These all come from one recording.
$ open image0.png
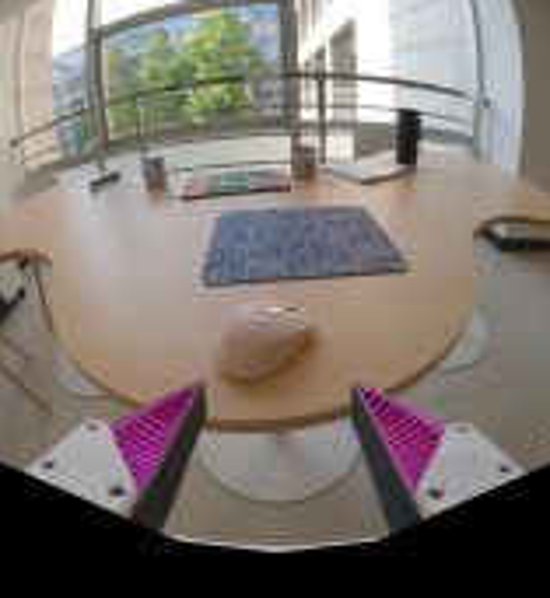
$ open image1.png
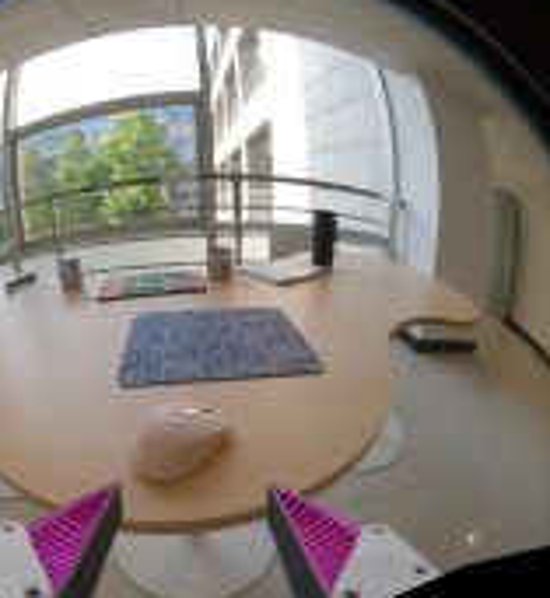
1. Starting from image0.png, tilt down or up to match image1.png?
up
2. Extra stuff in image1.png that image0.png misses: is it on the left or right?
right
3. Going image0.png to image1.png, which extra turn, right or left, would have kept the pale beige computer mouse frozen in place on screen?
left
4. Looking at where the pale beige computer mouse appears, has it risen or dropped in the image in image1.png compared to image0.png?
dropped
